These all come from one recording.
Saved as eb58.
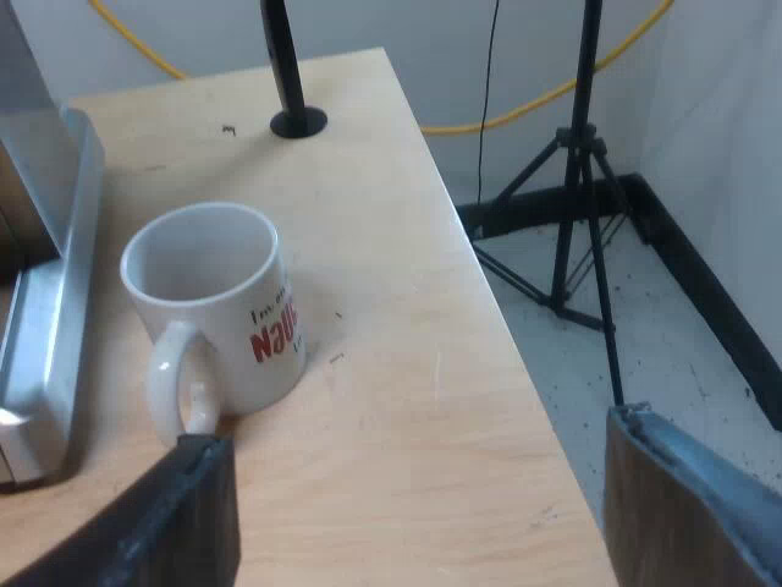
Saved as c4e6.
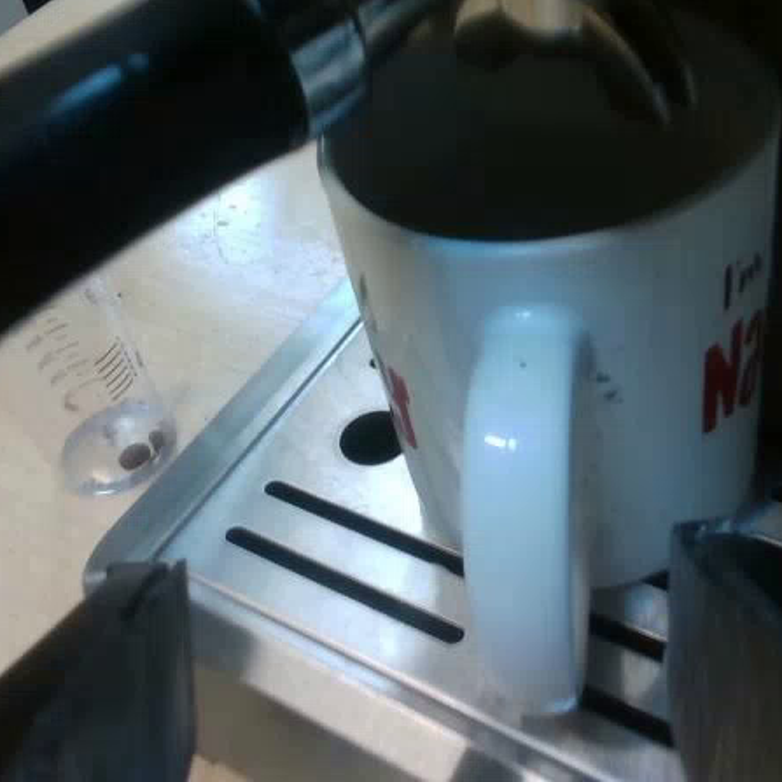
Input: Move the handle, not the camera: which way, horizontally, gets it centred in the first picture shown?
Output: Right
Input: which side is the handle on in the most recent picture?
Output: Right
